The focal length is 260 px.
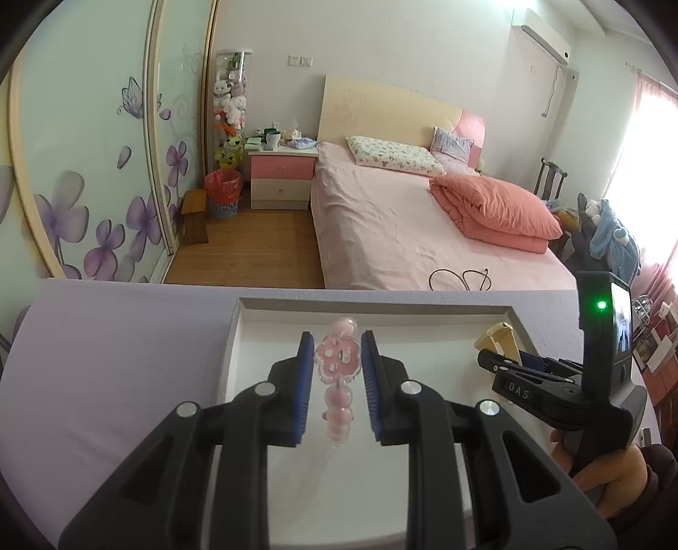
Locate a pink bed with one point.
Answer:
[423, 224]

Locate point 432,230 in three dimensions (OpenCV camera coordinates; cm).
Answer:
(42.4, -20.5, 109.9)

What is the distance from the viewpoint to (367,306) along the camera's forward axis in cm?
25.5

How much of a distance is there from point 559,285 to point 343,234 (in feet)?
3.763

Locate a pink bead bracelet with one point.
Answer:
[337, 360]

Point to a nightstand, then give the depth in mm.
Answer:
(281, 178), 1678 mm

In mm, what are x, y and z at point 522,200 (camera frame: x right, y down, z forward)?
(979, -401, 1079)

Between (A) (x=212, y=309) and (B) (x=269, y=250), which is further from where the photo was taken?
(B) (x=269, y=250)

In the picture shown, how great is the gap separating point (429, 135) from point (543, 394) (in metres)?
2.237

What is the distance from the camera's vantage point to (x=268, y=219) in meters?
1.727

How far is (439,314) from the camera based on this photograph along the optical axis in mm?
273

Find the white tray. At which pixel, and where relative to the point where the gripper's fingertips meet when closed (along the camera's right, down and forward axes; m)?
(373, 315), offset (0.037, 0.005, 0.129)

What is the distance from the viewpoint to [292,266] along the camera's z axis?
55.97 inches

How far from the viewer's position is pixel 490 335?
23.2cm

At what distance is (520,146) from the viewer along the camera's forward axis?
2033 millimetres

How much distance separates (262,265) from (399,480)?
1.335 meters

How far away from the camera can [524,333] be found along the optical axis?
25.6 cm

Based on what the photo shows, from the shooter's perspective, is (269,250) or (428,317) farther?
(269,250)

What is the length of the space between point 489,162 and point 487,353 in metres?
2.685

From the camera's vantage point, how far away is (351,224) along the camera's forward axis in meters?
1.042

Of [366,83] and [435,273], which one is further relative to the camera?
[366,83]
